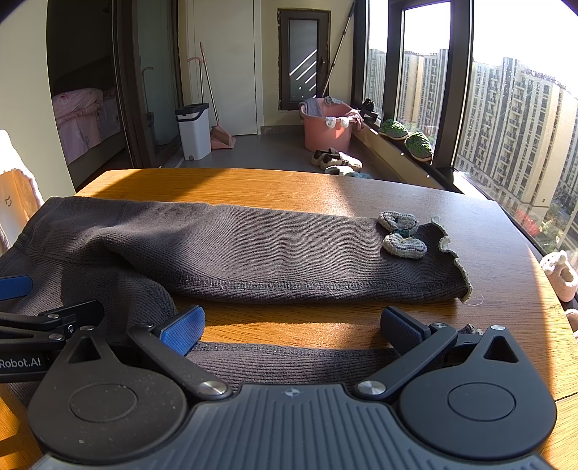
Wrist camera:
Q1. Guess how far the wooden table seen at (289, 188) is from the lens. Answer in m. Number only.
A1. 0.292

Q2. How far is point (114, 49) from where the picture was taken? Answer in m. Number only.
A2. 0.922

Q3. At what distance from the camera does point (76, 185) appear? Answer in m. Number only.
A3. 1.397

Q4. Is point (465, 231) nearer to the point the photo was taken from than point (358, 61)?
A4. yes

Q5. need distance the wooden table seen at (289, 188) to point (465, 231)
Answer in m. Number only.
A5. 0.195

Q6. Does point (456, 57) appear deeper in the image than point (168, 128)?
A6. no

